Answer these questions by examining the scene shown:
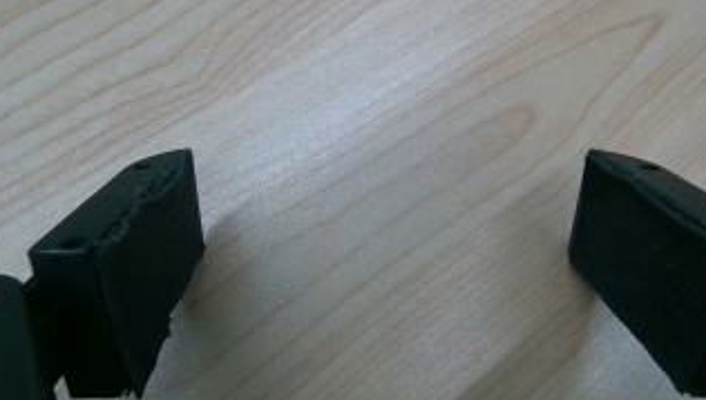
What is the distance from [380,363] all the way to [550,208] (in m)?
0.049

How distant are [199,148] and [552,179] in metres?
0.080

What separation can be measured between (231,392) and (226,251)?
27 millimetres

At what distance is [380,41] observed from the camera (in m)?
0.122

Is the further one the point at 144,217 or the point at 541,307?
the point at 541,307

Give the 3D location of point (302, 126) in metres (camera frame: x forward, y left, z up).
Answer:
(0.112, 0.012, 0.017)

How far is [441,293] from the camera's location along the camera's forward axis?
0.320 ft

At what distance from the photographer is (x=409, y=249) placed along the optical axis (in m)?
0.101

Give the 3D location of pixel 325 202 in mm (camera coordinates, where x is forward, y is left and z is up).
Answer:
(105, 6, 0)

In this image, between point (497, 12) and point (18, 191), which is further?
point (497, 12)

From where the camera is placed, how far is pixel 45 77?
0.386 ft

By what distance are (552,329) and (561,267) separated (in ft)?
0.043

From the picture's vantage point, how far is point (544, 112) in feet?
0.375

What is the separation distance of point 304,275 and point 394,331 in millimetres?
21

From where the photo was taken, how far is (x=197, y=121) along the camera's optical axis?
113 millimetres

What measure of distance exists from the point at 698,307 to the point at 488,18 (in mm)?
88

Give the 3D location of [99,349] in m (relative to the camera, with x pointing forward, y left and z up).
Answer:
(0.063, 0.033, -0.020)

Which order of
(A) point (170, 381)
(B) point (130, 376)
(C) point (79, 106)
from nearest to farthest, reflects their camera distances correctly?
(B) point (130, 376) → (A) point (170, 381) → (C) point (79, 106)

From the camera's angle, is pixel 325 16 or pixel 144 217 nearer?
pixel 144 217

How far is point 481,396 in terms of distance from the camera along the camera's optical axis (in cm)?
9.0

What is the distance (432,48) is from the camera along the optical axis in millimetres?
122

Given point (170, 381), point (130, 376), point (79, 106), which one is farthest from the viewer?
point (79, 106)

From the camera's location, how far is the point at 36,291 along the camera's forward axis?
6.2cm
